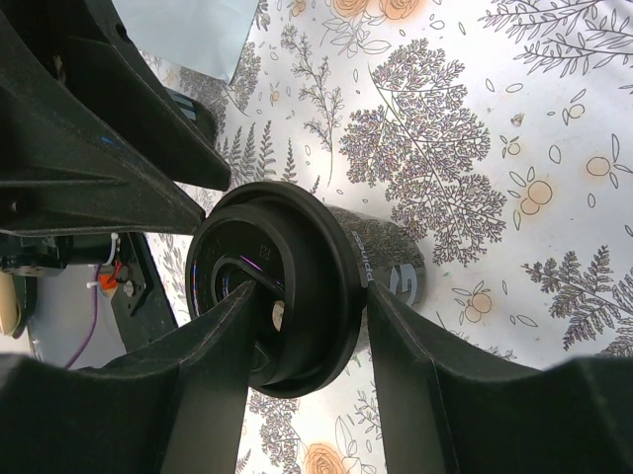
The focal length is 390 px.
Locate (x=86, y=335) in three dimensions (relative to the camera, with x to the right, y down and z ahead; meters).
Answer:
(-0.349, 0.142, 0.583)

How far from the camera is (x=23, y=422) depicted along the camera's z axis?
0.114 ft

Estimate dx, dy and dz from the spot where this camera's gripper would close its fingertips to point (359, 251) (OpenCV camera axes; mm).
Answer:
(18, -15, 5)

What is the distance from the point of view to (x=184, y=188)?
0.392 meters

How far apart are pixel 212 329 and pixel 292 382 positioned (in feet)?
0.215

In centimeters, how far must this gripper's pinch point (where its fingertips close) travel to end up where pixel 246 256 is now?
3.0

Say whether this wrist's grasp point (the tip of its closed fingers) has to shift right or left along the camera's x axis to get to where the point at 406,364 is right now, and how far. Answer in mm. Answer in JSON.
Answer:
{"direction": "right", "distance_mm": 21}

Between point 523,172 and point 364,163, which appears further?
point 364,163

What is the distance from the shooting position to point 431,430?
6.5cm

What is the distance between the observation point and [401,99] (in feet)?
0.747

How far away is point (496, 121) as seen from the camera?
0.192m

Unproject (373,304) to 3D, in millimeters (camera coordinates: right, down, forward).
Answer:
(19, 21, 128)

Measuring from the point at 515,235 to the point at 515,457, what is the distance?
0.527ft

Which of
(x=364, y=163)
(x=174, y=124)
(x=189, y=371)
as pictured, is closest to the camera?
(x=189, y=371)

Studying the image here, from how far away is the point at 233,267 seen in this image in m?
0.159

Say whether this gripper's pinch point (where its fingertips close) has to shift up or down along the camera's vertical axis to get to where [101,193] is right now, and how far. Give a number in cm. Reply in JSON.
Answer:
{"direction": "up", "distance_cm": 3.9}

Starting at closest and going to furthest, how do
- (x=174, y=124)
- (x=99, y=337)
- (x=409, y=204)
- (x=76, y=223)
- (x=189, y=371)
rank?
(x=189, y=371) < (x=76, y=223) < (x=174, y=124) < (x=409, y=204) < (x=99, y=337)

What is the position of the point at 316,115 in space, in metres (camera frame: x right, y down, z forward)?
(-0.001, -0.089, 0.272)

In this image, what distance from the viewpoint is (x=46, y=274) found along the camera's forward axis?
0.433 m

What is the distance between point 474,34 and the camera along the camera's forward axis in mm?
199

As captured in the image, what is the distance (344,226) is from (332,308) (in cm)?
4.0

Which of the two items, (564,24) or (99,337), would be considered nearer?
(564,24)

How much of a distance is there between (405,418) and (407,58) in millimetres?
204

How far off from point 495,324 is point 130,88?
0.204 m

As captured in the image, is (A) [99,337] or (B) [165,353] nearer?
(B) [165,353]

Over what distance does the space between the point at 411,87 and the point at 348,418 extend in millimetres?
209

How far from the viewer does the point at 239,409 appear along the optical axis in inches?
4.32
